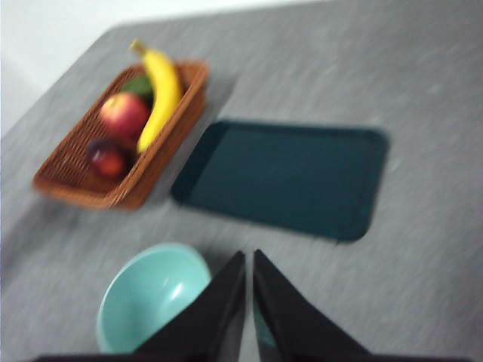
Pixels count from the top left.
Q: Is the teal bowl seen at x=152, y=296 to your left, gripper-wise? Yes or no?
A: yes
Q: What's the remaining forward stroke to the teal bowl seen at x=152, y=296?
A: Close to 0.199 metres.
